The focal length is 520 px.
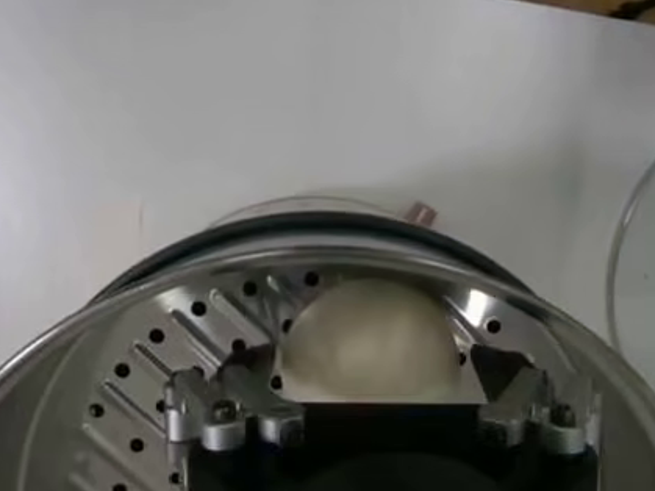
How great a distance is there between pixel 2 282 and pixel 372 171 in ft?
0.901

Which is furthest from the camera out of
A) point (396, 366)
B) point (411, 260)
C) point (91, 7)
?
point (91, 7)

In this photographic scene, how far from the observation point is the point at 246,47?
0.358m

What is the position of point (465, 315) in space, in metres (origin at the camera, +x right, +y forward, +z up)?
(0.067, 0.250, -0.034)

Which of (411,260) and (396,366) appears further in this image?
(396,366)

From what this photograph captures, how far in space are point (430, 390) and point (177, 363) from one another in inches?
4.45

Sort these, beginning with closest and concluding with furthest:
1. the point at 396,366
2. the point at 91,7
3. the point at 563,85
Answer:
the point at 396,366 < the point at 91,7 < the point at 563,85

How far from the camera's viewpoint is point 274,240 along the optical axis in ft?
0.706

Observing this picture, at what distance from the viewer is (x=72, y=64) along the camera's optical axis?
352 millimetres

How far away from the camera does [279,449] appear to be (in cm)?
14.8

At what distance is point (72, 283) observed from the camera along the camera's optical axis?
1.241 ft

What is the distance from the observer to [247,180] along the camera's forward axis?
374 millimetres

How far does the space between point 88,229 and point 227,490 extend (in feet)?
0.943

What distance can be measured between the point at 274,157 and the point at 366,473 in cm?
27.2

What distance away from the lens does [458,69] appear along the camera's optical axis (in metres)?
0.372

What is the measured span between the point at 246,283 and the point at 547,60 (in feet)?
0.955

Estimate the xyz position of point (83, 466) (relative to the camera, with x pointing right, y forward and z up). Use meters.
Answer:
(-0.112, 0.244, -0.102)

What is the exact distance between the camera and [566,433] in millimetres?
145

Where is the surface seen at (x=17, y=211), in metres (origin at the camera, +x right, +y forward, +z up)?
(-0.214, 0.367, 0.023)

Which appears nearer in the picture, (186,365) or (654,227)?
(186,365)

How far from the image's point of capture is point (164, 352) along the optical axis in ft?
0.772

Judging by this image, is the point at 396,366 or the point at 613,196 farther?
the point at 613,196

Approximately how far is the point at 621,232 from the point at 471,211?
0.406ft
